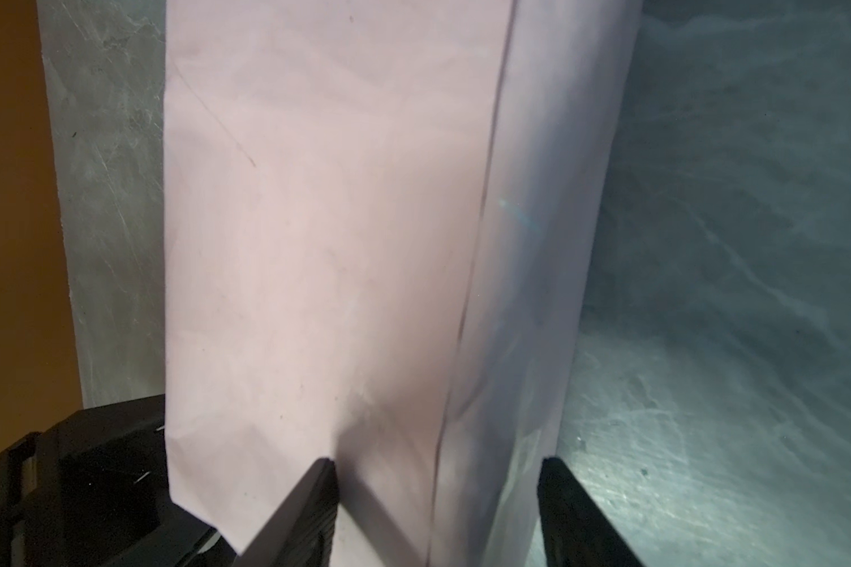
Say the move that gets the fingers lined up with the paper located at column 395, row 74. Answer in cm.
0.7 cm left; 8.4 cm up
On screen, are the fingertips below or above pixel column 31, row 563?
above
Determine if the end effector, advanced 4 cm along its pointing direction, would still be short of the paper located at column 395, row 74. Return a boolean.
false
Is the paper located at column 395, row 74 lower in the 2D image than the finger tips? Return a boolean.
false
